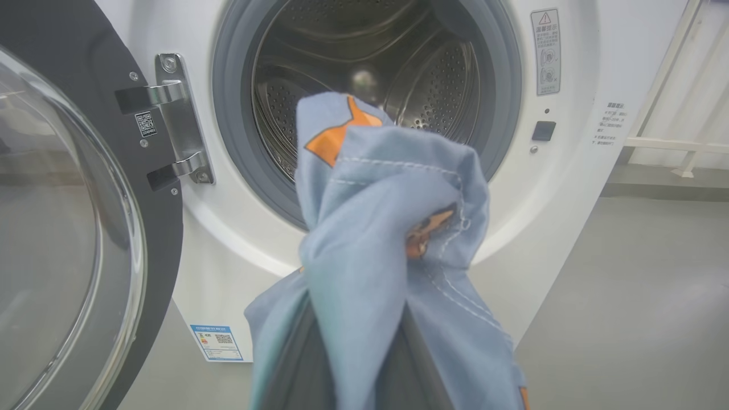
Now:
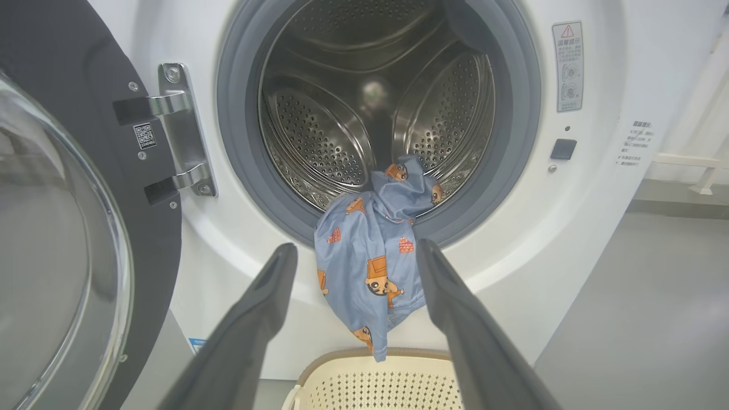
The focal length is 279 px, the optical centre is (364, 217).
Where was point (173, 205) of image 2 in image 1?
[174, 191]
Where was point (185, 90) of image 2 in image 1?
[182, 79]
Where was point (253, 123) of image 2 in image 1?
[248, 112]
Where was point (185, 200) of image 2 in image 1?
[184, 188]
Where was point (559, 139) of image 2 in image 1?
[539, 121]
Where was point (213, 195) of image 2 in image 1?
[211, 182]
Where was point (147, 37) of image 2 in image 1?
[143, 28]
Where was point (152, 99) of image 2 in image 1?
[151, 88]
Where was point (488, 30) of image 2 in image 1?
[471, 18]
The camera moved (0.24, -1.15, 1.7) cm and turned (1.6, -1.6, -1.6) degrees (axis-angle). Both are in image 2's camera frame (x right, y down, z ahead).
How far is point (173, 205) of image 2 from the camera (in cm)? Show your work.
In image 1: (174, 191)
Lens distortion: small
Corrected for the turn = (174, 191) rotated by (-1.6, 1.6, 1.6) degrees = (186, 194)
Parallax in x = 186 - 173 = 13 px
Pixels from centre = 186 - 364 = -178 px
Depth = (focal length × move right - pixels from centre × move ahead) / parallax = (279 × 0.24 - (-178) × 1.7) / 13 = (66.96 - (-302.6)) / 13 = 369.56 / 13 = 28.4 cm
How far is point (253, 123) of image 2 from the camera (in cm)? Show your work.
In image 1: (248, 112)
Lens distortion: small
Corrected for the turn = (248, 112) rotated by (-1.6, 1.6, 1.6) degrees = (261, 119)
Parallax in x = 261 - 253 = 8 px, too small to triangulate
Depth by eye ≈ 31.3 cm
